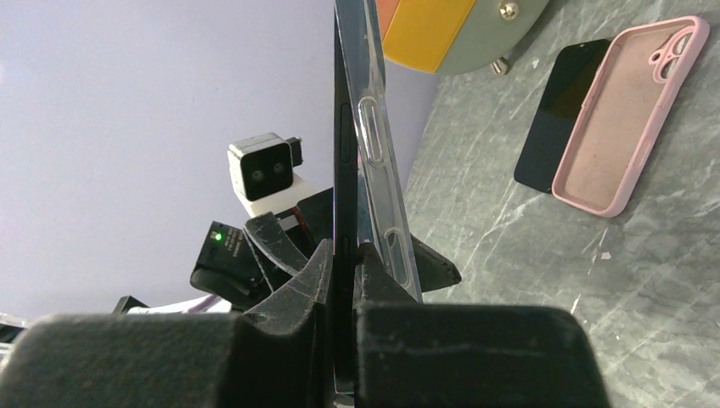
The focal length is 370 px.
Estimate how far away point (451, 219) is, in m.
0.549
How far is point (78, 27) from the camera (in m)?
0.642
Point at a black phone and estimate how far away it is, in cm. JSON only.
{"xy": [578, 59], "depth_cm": 35.6}
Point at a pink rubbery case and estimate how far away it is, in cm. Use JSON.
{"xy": [653, 51], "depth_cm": 28.3}
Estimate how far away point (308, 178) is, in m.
0.762
